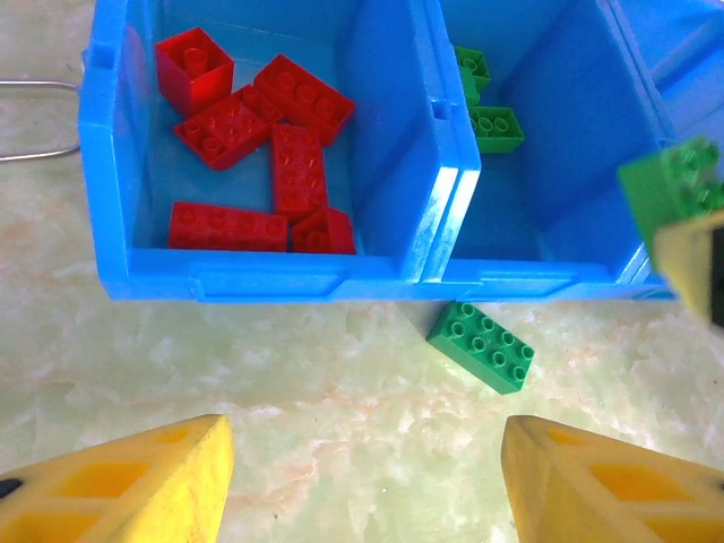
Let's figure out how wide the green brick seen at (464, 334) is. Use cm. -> In reality, the green brick seen at (464, 334) is 3.5 centimeters wide.
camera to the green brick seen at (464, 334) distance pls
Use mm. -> The distance from the camera to the green brick seen at (464, 334) is 278 millimeters.
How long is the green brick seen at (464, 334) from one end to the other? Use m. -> The object referred to as the green brick seen at (464, 334) is roughly 0.066 meters long.
